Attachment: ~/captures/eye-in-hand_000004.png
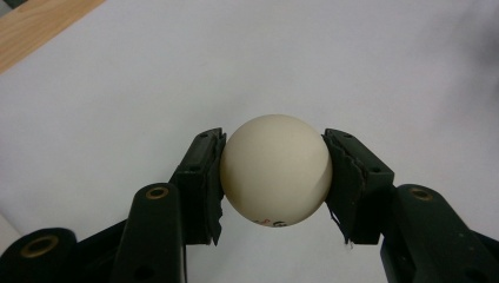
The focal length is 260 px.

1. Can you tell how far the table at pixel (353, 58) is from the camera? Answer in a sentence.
The distance from the camera to the table at pixel (353, 58) is 27 centimeters.
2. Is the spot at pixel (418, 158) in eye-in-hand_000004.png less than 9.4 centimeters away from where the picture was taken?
No.
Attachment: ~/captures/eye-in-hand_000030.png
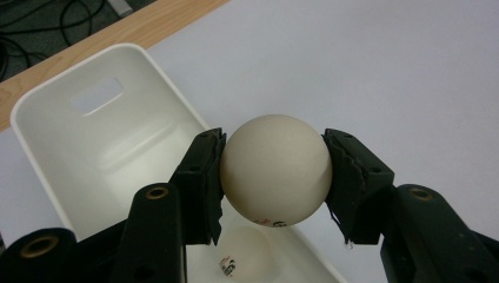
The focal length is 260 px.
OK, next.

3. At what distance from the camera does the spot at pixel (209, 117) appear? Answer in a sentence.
Measured from the camera, the spot at pixel (209, 117) is 27 centimeters away.
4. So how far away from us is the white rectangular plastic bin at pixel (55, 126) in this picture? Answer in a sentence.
From where the picture was taken, the white rectangular plastic bin at pixel (55, 126) is about 20 centimeters away.
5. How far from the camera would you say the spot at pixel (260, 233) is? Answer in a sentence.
In this image, the depth of the spot at pixel (260, 233) is roughly 22 centimeters.
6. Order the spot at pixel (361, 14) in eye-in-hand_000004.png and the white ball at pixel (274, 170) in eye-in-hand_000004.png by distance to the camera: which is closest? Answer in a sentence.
Comparing how far the spot at pixel (361, 14) in eye-in-hand_000004.png and the white ball at pixel (274, 170) in eye-in-hand_000004.png are from the camera, the nearer is the white ball at pixel (274, 170) in eye-in-hand_000004.png.
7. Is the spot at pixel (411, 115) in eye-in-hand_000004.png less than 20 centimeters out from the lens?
No.
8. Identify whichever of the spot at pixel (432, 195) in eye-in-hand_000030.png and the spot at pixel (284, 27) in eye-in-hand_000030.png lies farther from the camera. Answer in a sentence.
Between the spot at pixel (432, 195) in eye-in-hand_000030.png and the spot at pixel (284, 27) in eye-in-hand_000030.png, the one lying at greater depth is the spot at pixel (284, 27) in eye-in-hand_000030.png.
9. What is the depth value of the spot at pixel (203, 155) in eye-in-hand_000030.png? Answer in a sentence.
The scene depth at the spot at pixel (203, 155) in eye-in-hand_000030.png is 8 centimeters.
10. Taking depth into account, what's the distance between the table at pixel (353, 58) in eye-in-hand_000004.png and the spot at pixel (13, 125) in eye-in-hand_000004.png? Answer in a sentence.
Measured point to point, the table at pixel (353, 58) in eye-in-hand_000004.png and the spot at pixel (13, 125) in eye-in-hand_000004.png are 33 centimeters apart.
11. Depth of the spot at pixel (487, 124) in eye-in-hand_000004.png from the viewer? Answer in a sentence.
The estimated depth of the spot at pixel (487, 124) in eye-in-hand_000004.png from the camera is 24 centimeters.
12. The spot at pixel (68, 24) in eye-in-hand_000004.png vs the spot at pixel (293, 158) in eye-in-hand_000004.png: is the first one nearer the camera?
No.
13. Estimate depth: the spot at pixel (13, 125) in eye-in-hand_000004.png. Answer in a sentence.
The spot at pixel (13, 125) in eye-in-hand_000004.png lies at roughly 23 centimeters from the camera.
